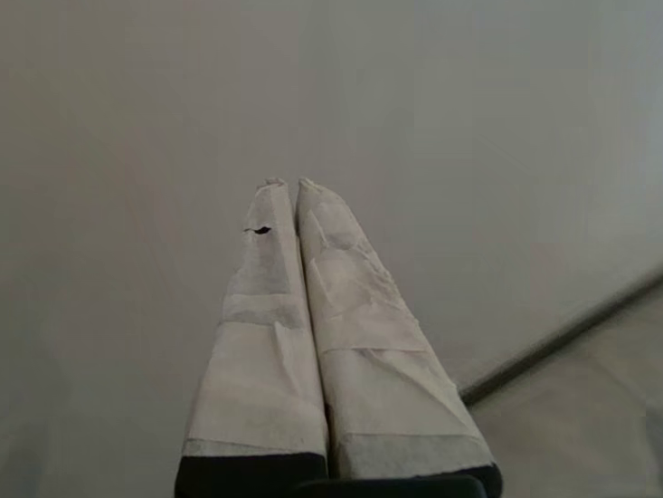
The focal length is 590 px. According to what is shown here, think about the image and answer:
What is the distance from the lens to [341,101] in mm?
438

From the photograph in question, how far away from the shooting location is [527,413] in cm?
86.2

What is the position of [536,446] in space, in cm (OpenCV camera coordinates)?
(26.3, 25.7, 82.7)

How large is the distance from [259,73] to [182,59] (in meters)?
0.055

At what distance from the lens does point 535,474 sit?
31.52 inches

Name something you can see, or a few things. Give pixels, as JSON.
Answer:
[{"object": "pale wall", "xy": [23, 120]}]

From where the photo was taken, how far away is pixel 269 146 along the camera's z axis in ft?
1.411

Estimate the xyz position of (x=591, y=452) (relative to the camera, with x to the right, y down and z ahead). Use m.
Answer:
(0.330, 0.262, 0.830)

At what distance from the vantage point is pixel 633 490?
801mm

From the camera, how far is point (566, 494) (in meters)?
0.786

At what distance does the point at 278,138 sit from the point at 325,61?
0.064 meters

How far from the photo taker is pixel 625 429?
33.86 inches

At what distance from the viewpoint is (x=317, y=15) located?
0.384 metres

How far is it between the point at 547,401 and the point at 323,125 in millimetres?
609
